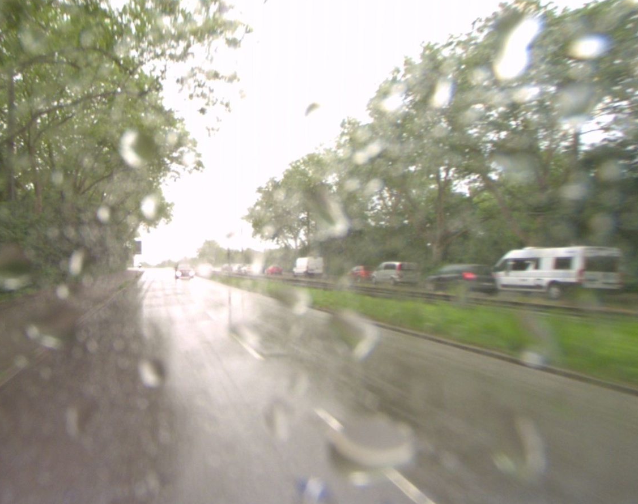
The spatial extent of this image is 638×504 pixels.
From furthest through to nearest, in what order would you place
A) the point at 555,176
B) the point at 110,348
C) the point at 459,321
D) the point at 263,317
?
the point at 555,176 > the point at 263,317 > the point at 459,321 > the point at 110,348

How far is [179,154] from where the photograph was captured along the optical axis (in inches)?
1486

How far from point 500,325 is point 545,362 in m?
1.94

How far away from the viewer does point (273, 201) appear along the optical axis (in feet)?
267

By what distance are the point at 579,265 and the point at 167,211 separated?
57612 millimetres

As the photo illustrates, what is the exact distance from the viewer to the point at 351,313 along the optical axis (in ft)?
49.0

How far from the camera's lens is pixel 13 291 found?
19023 millimetres

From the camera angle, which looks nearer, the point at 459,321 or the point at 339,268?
the point at 459,321

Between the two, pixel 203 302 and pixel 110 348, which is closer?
pixel 110 348

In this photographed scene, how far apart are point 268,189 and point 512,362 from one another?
72198mm

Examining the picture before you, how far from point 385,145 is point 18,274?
29647mm

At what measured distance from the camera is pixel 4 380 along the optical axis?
6232 mm

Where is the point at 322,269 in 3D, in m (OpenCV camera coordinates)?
(-0.43, 2.14, 63.20)

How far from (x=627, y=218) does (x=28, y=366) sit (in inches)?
1216

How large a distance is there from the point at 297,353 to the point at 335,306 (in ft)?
23.0

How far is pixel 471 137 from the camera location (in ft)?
144

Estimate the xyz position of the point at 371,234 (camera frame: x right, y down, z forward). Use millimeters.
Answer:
(5243, -2067, 67032)

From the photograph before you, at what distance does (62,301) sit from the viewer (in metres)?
18.8

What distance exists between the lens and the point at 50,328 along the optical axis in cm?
1130

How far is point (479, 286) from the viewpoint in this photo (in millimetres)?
27557

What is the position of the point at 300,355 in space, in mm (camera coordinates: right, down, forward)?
(-425, 1866, 9569)

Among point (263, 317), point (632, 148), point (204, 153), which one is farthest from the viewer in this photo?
point (204, 153)

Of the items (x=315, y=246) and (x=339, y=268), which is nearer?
(x=339, y=268)
